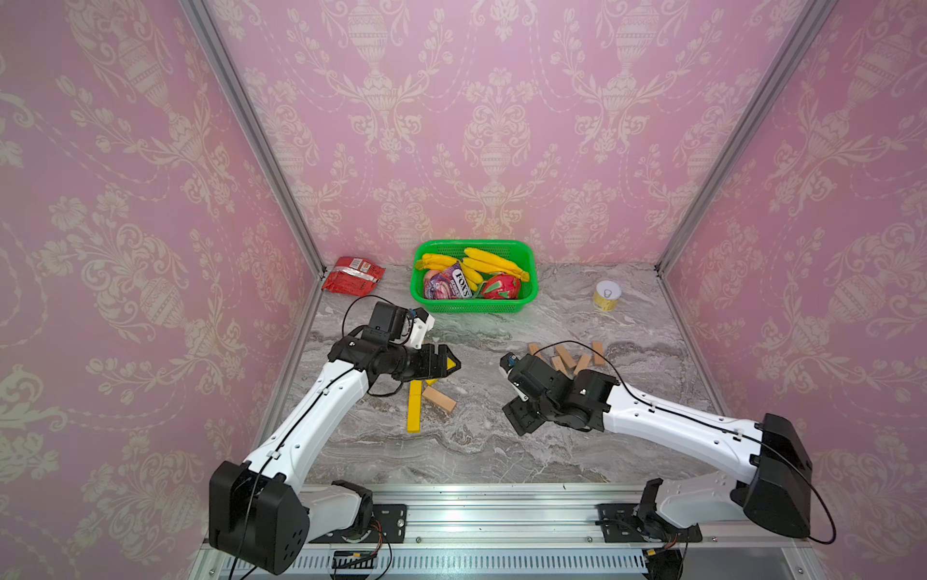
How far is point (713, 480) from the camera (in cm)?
53.6
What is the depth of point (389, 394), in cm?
68.6
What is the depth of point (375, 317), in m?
0.629
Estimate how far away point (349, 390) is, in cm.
51.5
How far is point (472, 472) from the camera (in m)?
0.824
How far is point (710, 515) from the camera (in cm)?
54.7
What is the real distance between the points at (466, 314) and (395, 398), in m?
0.327
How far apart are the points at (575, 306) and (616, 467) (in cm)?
47.4
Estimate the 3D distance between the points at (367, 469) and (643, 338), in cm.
82.6
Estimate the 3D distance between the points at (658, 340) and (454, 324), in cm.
60.0
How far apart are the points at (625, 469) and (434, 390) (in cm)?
48.9
